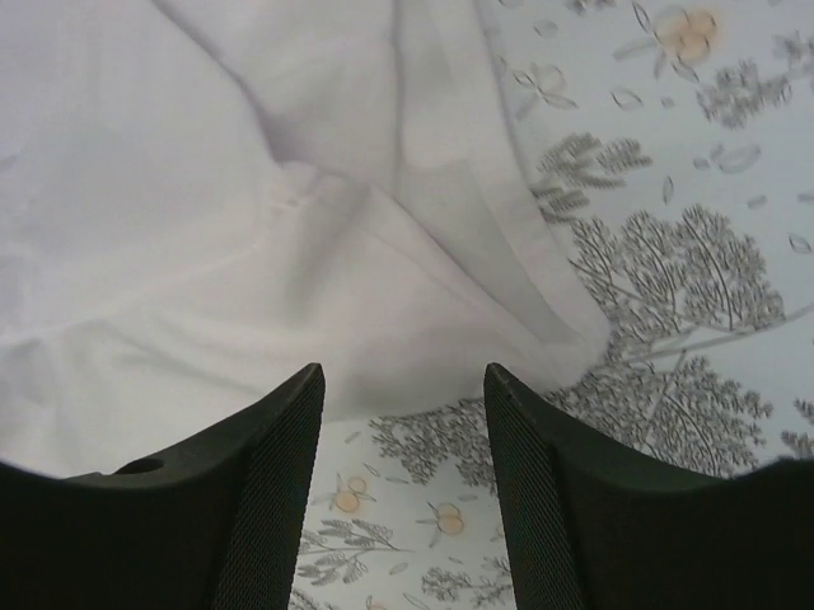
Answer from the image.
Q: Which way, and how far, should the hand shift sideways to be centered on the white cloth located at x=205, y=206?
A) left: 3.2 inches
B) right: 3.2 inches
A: A) left: 3.2 inches
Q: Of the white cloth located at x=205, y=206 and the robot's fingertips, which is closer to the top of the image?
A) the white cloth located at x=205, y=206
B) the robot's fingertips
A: A) the white cloth located at x=205, y=206
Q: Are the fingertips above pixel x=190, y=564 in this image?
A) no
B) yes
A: B) yes
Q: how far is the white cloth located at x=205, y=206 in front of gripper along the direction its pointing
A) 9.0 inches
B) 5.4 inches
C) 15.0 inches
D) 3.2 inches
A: D) 3.2 inches
